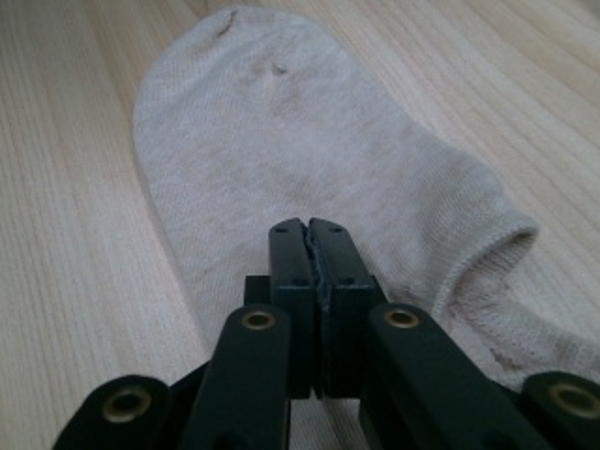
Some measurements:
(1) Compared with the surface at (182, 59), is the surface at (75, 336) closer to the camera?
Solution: yes
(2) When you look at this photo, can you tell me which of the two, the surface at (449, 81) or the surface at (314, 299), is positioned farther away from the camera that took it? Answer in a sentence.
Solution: Out of the surface at (449, 81) and the surface at (314, 299), the one further from the camera is the surface at (449, 81).
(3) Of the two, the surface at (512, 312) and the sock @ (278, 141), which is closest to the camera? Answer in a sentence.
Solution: Measured from the camera, the closer of the surface at (512, 312) and the sock @ (278, 141) is the surface at (512, 312).
